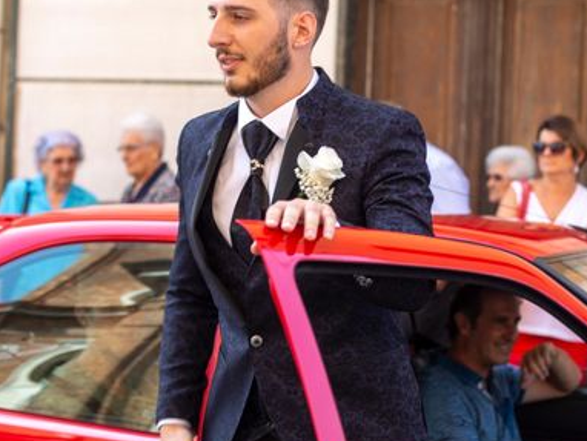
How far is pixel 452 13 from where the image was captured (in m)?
8.70

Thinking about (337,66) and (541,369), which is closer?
(541,369)

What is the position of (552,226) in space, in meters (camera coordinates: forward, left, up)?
(3.75, -0.68, -0.02)

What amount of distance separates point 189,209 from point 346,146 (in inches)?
13.9

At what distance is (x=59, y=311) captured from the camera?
370 cm

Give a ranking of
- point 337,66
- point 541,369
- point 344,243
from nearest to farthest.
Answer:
1. point 344,243
2. point 541,369
3. point 337,66

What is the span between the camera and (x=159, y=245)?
3643mm

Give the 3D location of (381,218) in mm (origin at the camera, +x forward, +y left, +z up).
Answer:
(2602, -161, 3)

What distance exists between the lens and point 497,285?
282 cm

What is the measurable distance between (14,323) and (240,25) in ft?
4.43

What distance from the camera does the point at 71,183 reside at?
700cm

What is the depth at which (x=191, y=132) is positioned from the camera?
2919 mm

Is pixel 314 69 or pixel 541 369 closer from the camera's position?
pixel 314 69

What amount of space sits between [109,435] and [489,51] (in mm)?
5732

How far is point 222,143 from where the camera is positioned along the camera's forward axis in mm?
2803

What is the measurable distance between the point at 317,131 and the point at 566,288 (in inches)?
25.5

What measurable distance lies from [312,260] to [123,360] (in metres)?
1.20

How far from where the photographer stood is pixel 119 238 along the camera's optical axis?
144 inches

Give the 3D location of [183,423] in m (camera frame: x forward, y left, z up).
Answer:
(2.84, 0.22, -0.40)

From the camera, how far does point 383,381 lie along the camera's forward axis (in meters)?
2.61

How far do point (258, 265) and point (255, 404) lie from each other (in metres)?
0.27

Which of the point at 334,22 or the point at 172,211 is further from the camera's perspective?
the point at 334,22

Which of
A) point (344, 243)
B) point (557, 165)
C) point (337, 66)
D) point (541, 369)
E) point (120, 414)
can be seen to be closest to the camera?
point (344, 243)
